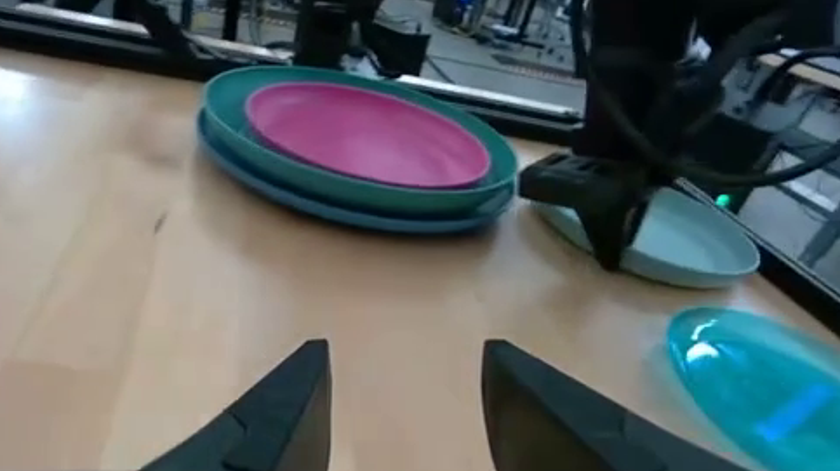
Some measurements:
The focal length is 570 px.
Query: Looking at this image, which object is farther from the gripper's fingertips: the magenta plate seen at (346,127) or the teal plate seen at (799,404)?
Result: the magenta plate
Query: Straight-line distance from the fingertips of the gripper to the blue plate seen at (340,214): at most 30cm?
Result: yes
